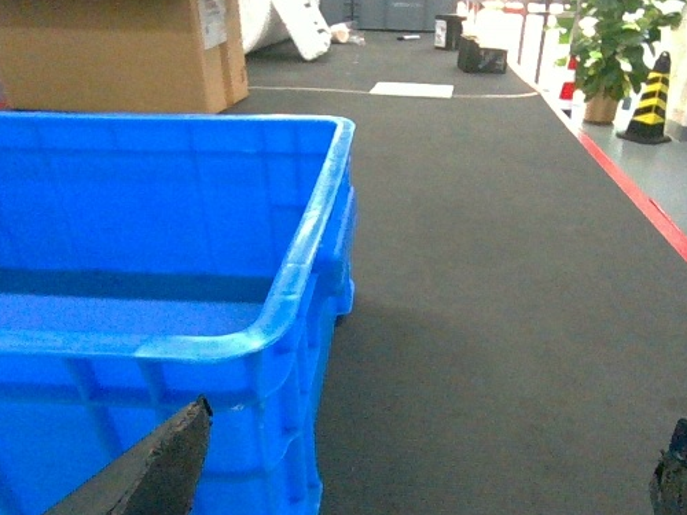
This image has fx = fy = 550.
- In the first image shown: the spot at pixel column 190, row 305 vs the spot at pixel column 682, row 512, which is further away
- the spot at pixel column 190, row 305
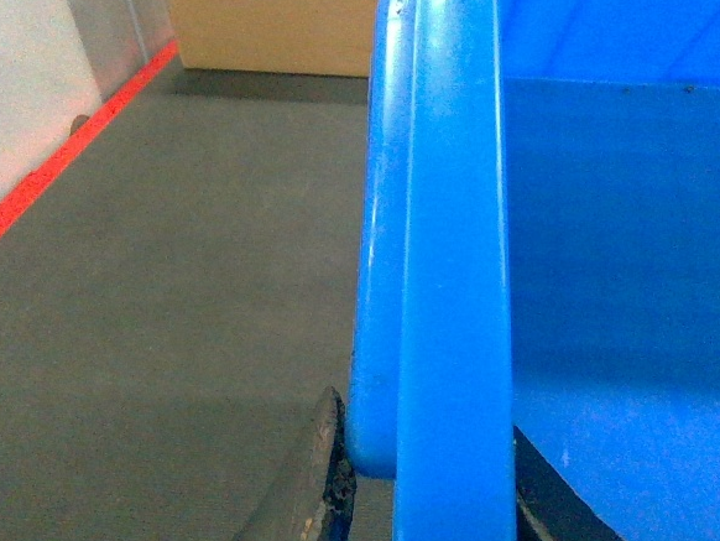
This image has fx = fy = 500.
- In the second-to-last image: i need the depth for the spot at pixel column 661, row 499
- 8.9 cm
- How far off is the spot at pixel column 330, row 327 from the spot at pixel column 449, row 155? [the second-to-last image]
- 67.2 cm
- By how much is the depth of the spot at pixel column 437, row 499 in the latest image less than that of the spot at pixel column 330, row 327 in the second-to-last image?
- 34.1 cm
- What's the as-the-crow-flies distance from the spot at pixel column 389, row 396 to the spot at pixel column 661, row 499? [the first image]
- 33.6 cm
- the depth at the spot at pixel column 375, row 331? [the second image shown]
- 7.4 cm
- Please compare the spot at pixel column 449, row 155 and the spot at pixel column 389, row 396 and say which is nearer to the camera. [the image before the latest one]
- the spot at pixel column 389, row 396
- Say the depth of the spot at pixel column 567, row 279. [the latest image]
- 24.5 cm
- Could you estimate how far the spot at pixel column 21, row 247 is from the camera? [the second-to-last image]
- 57.3 cm
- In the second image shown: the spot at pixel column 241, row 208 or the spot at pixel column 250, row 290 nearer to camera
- the spot at pixel column 250, row 290
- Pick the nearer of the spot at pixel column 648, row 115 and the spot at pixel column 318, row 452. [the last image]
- the spot at pixel column 318, row 452
